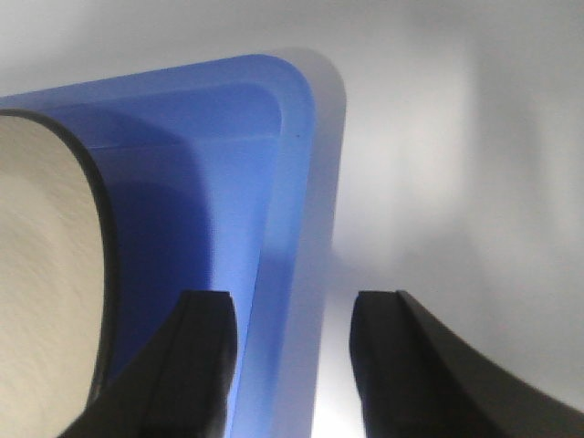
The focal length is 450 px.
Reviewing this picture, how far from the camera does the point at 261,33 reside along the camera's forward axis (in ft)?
0.811

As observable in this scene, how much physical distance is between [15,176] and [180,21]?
0.422ft

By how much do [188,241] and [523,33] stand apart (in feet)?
0.559

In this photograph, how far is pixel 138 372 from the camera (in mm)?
76

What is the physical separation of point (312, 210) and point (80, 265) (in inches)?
3.65

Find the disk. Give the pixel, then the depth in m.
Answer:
(41, 273), 0.203 m

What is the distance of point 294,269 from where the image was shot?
153mm

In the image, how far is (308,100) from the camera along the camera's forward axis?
17.2cm

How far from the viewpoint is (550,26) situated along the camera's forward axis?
7.47 inches

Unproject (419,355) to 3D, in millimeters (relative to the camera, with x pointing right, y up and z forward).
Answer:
(24, -28, 85)

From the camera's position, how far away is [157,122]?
21.5 cm

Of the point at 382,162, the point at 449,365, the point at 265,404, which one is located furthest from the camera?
the point at 382,162

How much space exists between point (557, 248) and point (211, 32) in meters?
0.207

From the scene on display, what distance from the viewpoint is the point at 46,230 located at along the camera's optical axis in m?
0.200

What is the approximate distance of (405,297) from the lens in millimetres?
102

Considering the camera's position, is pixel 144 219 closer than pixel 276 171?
No

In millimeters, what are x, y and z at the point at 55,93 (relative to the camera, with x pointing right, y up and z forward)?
(-119, 56, 230)

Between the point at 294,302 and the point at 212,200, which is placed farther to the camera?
the point at 212,200
